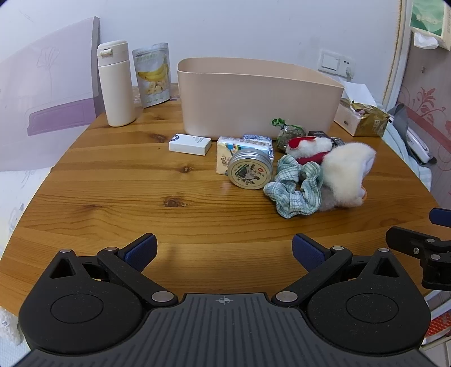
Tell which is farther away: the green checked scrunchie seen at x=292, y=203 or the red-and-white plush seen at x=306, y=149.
Looks like the red-and-white plush.
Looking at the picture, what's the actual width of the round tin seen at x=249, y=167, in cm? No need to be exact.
Maybe 5 centimeters.
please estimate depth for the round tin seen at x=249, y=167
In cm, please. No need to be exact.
It's about 24 centimeters away.
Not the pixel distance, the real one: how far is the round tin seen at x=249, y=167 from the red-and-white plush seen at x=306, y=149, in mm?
Around 88 millimeters, point to point.
